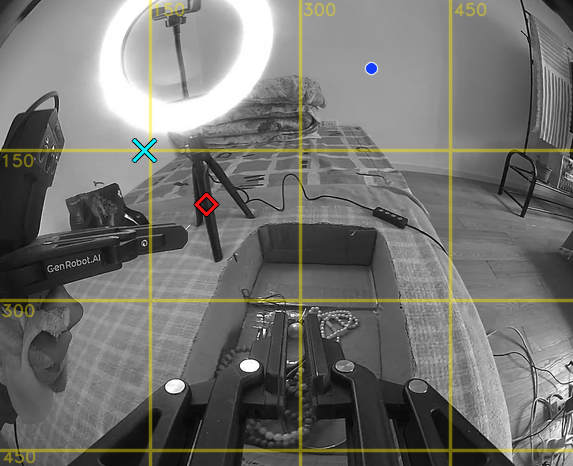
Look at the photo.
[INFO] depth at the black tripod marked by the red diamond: 366 millimeters
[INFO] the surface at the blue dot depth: 1187 millimeters
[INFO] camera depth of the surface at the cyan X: 915 millimeters
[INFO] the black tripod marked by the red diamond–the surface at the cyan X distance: 828 millimeters
